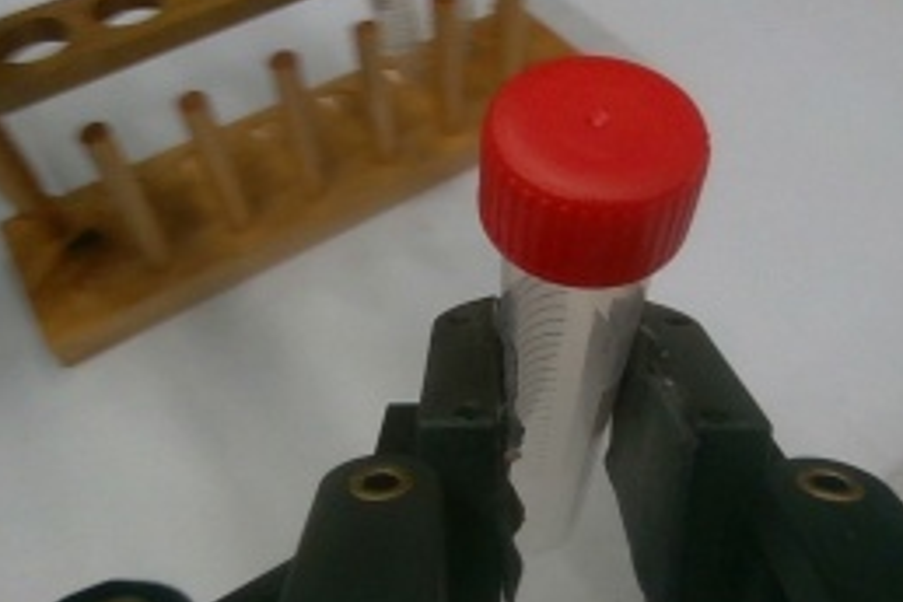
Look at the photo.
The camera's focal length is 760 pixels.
3 centimetres of clearance, enough for the red cap @ (593, 131)? Answer yes or no.
Yes
What's the camera's distance to the red cap @ (593, 131) (cm)?
5.6 centimetres
